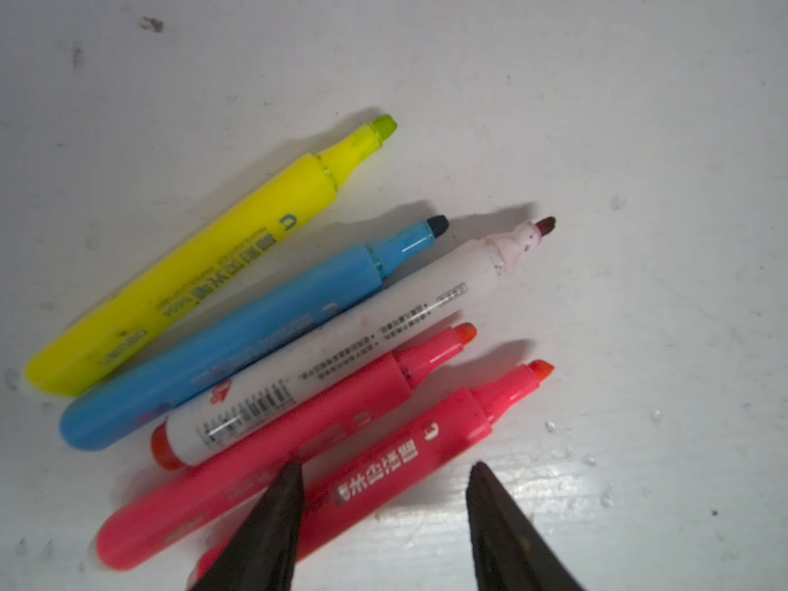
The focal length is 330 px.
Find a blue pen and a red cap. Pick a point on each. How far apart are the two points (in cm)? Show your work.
Blue pen: pixel (140, 395), depth ≈ 9.1 cm
Red cap: pixel (163, 454), depth ≈ 8.9 cm
Gap across the image ≈ 1.6 cm
Depth gap = 9.1 - 8.9 = 0.2 cm
Total distance = sqrt(gap across the image^2 + depth gap^2) = sqrt(1.6^2 + 0.2^2) = 1.6 cm
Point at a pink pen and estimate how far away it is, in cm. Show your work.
Location: (144, 528)
Edges: (98, 555), (475, 328)
Apparent size = sqrt((475 - 98)^2 + (555 - 328)^2) = 440 px
True size ≈ 12.1 cm
Distance from the camera = focal length * true size / apparent size = 330 * 12.1 / 440 = 9.1 cm
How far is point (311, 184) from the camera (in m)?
0.092
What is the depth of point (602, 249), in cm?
11.1
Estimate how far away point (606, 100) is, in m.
0.110
